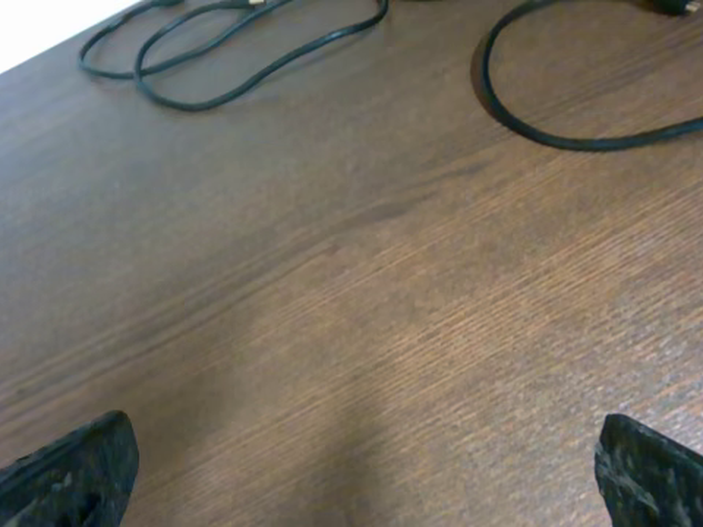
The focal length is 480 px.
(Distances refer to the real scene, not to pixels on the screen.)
Please compute the straight-line distance between pixel (612,445) and pixel (235,51).
=> ~415 millimeters
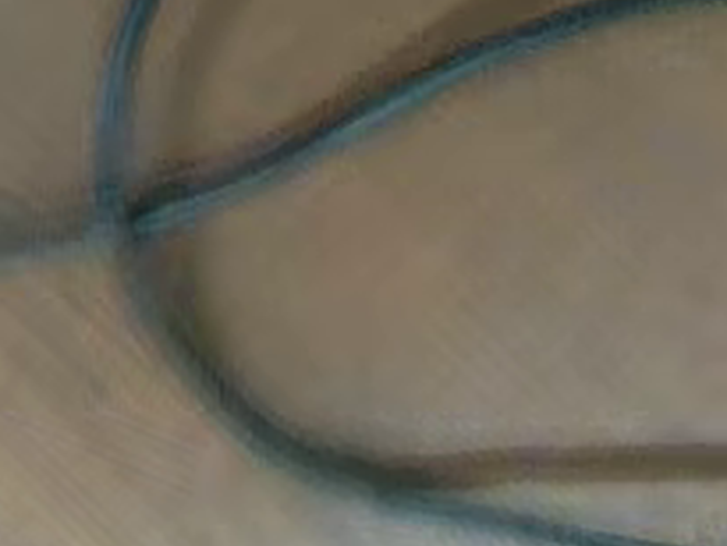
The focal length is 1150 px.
Please compute the straight-line distance between pixel (65,271) and pixel (328,101).
=> ~68 millimeters
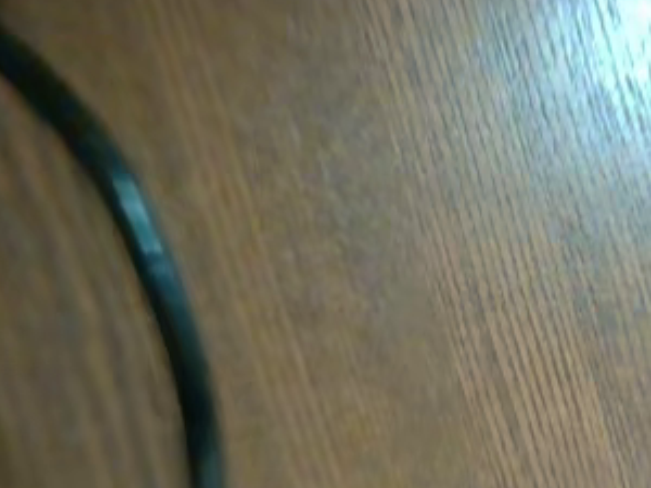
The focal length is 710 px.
Please compute the straight-line distance between pixel (511,220) and pixel (471,311).
=> ~24 millimeters
